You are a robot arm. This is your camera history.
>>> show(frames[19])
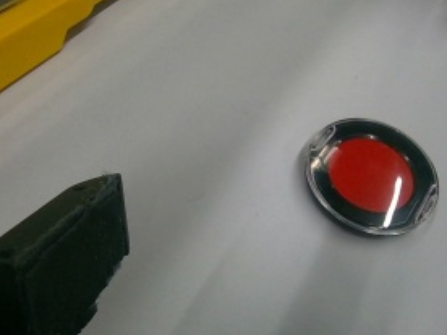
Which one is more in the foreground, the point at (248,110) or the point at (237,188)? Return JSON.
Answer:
{"value": "point at (237,188)"}
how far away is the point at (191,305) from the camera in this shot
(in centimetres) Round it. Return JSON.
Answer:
{"value_cm": 14}
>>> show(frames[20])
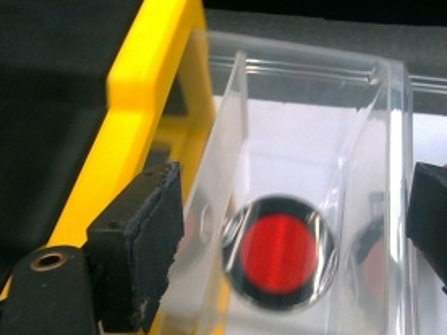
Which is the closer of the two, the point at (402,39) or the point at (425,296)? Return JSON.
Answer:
{"value": "point at (425,296)"}
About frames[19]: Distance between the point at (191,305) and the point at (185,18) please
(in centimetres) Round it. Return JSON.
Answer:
{"value_cm": 18}
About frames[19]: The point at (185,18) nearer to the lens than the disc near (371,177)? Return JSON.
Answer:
{"value": false}
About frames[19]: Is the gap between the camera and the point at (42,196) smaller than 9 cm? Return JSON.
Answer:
{"value": false}
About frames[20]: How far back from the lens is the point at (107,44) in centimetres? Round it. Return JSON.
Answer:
{"value_cm": 13}
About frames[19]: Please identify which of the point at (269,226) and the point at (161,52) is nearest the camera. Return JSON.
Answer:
{"value": "point at (269,226)"}
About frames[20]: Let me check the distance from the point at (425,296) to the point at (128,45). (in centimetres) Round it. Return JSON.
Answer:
{"value_cm": 39}
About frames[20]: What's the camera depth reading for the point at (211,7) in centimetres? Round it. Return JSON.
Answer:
{"value_cm": 142}
